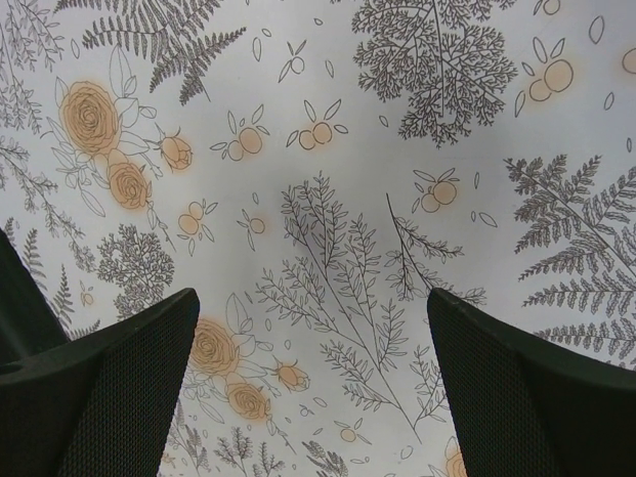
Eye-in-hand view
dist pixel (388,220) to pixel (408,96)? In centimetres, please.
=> 5.5 cm
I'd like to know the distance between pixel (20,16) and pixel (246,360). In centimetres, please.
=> 22.6 cm
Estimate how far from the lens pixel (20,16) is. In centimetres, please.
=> 21.6 cm
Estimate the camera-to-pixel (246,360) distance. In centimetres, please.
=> 23.7 cm
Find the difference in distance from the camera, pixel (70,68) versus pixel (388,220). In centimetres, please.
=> 2.8 cm
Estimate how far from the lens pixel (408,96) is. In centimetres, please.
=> 17.0 cm
